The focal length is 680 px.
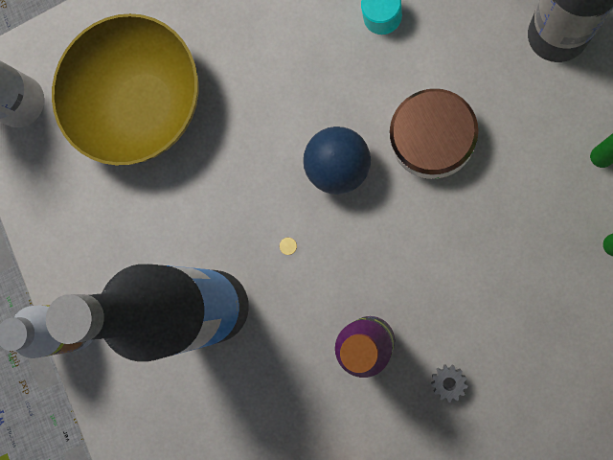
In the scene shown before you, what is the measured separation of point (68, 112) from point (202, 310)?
0.299m

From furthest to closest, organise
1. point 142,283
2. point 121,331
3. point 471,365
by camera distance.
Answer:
1. point 471,365
2. point 142,283
3. point 121,331

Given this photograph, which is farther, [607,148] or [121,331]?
[607,148]

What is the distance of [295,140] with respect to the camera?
0.711m

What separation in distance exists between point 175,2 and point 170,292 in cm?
38.3

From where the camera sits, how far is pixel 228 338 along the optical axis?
0.694 meters

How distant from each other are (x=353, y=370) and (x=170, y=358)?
251 mm

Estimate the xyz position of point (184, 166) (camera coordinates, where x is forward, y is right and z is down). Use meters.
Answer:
(0.728, -0.131, -0.068)

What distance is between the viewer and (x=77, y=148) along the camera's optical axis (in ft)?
2.263

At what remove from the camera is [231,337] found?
0.702 meters

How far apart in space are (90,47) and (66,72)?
1.45 inches

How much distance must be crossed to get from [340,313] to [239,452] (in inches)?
6.92

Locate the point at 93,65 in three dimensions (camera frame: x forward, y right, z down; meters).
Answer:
(0.730, -0.230, -0.177)

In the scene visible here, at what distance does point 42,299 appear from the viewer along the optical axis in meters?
0.741

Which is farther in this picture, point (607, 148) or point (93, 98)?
point (93, 98)

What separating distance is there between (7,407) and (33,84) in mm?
954

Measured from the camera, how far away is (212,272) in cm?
64.8

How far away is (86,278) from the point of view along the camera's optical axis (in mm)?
735

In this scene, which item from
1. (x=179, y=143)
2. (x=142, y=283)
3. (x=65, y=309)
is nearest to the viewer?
(x=65, y=309)

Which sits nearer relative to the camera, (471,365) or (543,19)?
(543,19)

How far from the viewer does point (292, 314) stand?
0.695 m

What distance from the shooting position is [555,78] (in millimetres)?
674

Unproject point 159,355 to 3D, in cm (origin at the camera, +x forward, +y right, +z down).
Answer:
(51.6, -11.2, 9.5)
